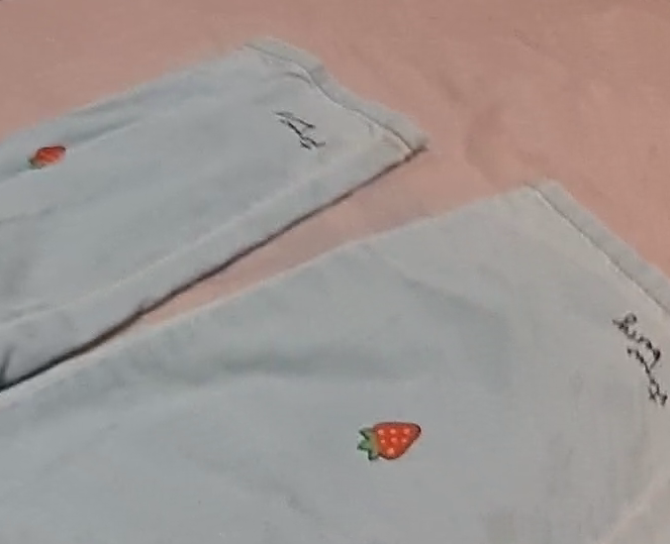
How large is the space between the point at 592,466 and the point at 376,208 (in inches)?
5.63

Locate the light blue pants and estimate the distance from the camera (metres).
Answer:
(123,440), 0.195 metres

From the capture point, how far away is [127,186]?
0.29m

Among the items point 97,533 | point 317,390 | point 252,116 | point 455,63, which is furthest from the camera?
point 455,63

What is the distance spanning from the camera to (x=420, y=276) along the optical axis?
256 mm

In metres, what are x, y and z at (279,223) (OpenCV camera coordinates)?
(-0.024, -0.021, 0.272)

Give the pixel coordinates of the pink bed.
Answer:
(618,46)

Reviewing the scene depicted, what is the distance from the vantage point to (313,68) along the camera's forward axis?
14.63 inches

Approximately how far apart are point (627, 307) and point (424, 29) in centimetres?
25.1

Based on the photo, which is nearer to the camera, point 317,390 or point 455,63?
point 317,390

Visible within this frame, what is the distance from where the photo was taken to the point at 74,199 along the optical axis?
0.28m

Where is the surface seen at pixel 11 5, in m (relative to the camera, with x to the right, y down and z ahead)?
(-0.267, -0.258, 0.478)

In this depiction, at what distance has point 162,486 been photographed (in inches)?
7.24

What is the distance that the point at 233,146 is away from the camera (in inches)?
12.28

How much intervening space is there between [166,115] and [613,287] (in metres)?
0.24

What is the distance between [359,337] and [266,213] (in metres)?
0.08

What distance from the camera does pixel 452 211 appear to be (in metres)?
0.28

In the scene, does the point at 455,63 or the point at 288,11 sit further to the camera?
the point at 288,11

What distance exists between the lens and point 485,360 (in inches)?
8.99
